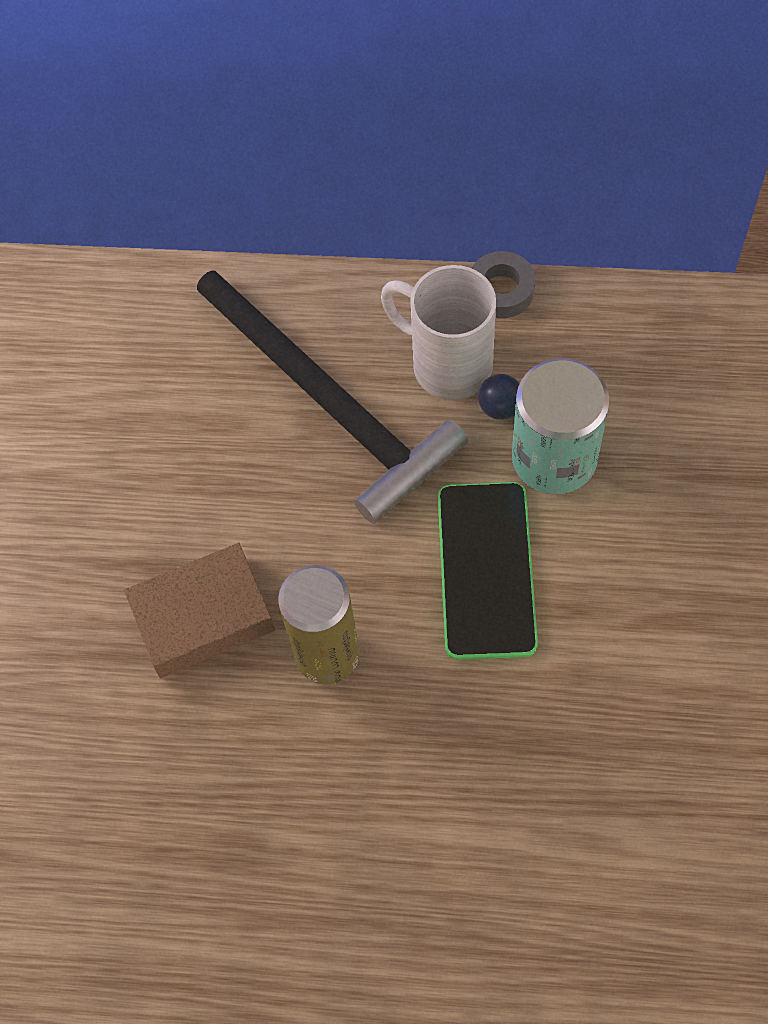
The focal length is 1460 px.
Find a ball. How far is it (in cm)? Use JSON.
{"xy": [498, 396], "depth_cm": 125.5}
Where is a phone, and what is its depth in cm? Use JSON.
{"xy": [486, 571], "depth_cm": 122.0}
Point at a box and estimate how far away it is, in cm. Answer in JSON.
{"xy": [199, 610], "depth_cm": 119.1}
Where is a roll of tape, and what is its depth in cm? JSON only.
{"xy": [513, 271], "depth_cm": 133.6}
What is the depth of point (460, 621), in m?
1.202
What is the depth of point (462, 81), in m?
1.533
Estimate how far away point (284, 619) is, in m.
1.085
